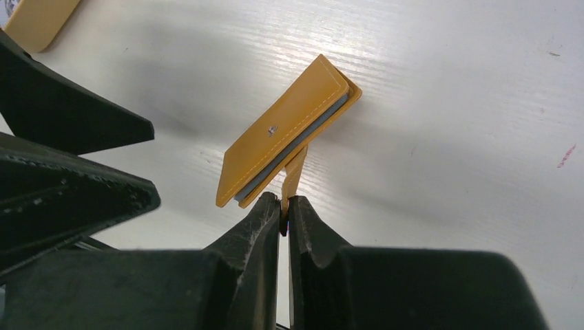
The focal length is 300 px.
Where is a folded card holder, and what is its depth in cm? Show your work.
Location: (288, 117)
Edges: (241, 208), (331, 62)
Apparent size = √((331 − 241)² + (208 − 62)²) = 172 px
True size ≈ 10.2 cm
Depth = focal length × true size / apparent size = 300 × 10.2 / 172 = 17.8 cm
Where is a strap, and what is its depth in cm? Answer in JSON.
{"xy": [295, 169], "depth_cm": 16.0}
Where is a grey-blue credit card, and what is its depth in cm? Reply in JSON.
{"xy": [262, 177], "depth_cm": 17.1}
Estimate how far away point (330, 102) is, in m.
0.150
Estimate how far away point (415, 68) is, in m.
0.206
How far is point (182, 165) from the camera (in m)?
0.266
